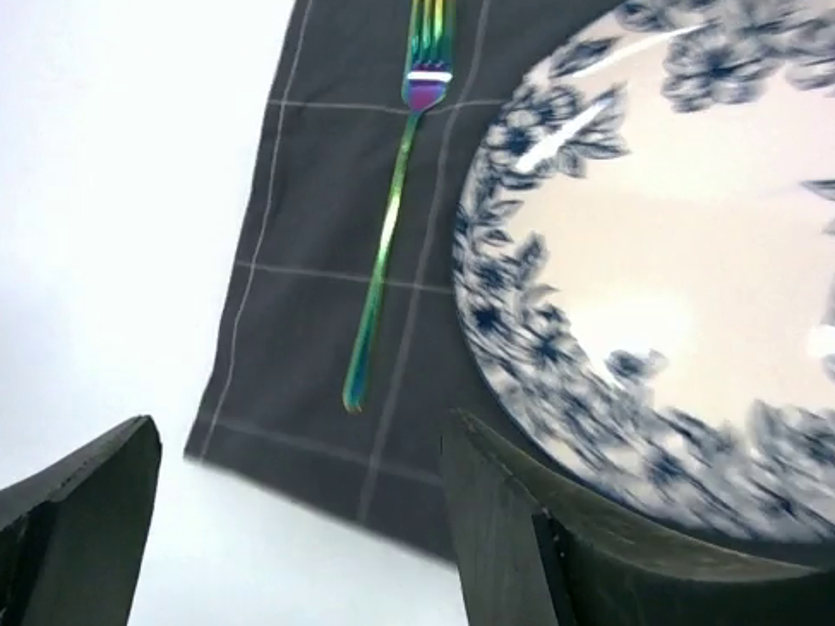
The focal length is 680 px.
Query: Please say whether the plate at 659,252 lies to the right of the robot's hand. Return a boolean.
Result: True
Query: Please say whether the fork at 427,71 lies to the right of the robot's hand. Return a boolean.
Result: True
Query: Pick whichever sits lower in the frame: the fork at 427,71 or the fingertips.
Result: The fingertips.
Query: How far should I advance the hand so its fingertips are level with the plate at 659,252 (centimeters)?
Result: 11.9cm.
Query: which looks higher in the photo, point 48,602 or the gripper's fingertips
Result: The gripper's fingertips.
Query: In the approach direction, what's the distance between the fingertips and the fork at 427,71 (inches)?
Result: 8.9in.
